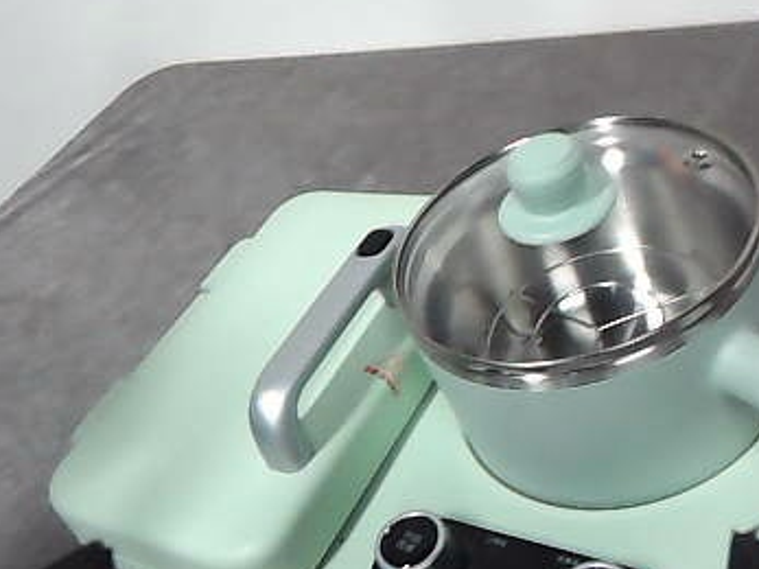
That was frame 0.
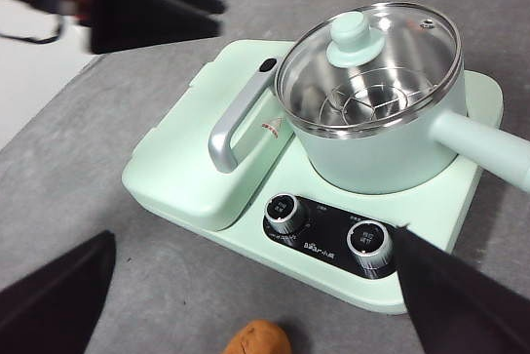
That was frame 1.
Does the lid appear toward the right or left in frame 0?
Right.
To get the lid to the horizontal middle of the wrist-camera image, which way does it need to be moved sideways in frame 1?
Left.
